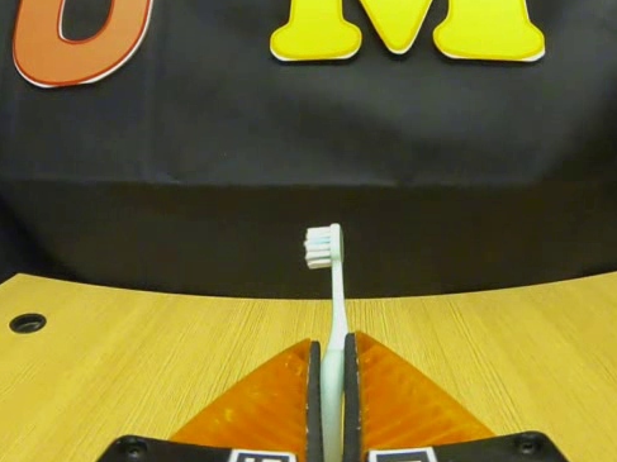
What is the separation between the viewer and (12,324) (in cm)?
37.7

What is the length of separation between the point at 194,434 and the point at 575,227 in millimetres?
466

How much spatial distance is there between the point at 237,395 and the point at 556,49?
41.4 centimetres

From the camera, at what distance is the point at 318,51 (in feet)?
1.085

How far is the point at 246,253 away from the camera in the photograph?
429mm

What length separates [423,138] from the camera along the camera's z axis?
351 mm

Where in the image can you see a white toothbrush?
(338,312)

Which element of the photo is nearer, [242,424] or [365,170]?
[242,424]

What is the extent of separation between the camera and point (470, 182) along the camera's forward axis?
0.371 metres

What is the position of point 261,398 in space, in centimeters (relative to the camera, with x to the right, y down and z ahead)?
(-1.3, 5.1, 9.9)

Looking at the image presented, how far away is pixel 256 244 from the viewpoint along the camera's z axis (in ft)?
1.385

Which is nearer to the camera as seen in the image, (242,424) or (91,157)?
(242,424)

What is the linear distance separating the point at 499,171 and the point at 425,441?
351 mm

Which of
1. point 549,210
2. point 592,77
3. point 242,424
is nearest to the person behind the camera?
point 242,424

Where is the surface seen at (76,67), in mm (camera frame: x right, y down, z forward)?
(-254, -188, 350)

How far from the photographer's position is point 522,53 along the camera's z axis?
0.999 ft

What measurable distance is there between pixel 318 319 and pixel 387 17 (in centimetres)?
34.3

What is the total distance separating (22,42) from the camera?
344mm
